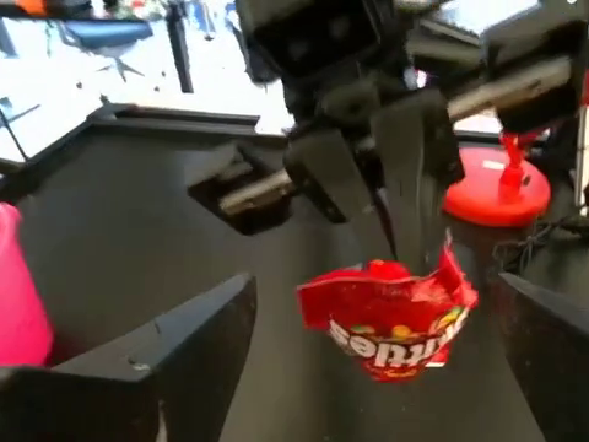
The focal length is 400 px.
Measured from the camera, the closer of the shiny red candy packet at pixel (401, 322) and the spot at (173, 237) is the shiny red candy packet at pixel (401, 322).
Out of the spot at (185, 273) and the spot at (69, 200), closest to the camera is the spot at (185, 273).
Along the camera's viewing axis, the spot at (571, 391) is 2.8 inches out.
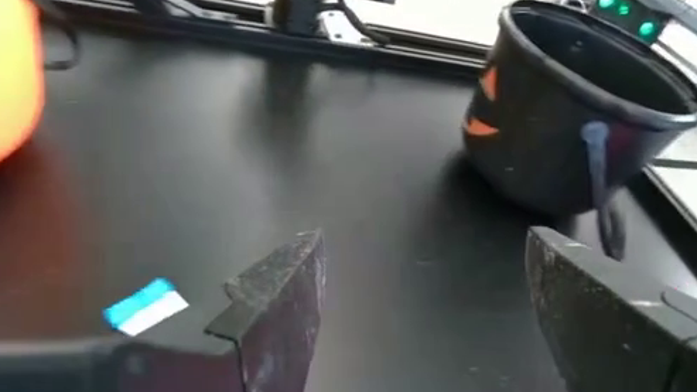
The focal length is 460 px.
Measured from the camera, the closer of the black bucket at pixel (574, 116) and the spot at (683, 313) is the spot at (683, 313).
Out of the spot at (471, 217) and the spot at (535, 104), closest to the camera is the spot at (535, 104).
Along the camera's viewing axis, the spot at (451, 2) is 120.3 inches out.
